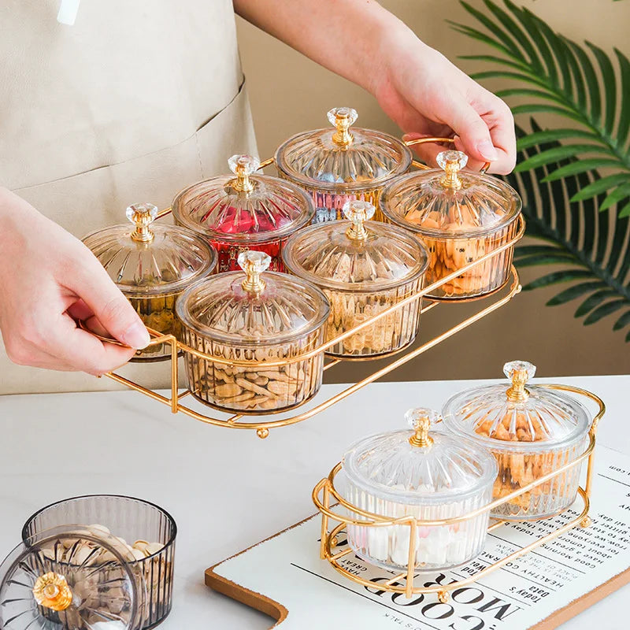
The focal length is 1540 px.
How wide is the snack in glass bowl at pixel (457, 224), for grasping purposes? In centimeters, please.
10.6 cm
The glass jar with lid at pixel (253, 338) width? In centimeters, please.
10.6 cm
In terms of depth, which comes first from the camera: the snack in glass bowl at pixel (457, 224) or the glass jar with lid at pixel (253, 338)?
The glass jar with lid
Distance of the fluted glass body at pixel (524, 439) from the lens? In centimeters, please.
112.2 cm
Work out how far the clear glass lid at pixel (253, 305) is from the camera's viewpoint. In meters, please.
1.014 m
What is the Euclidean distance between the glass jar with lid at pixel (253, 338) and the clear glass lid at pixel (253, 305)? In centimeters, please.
3.5 cm
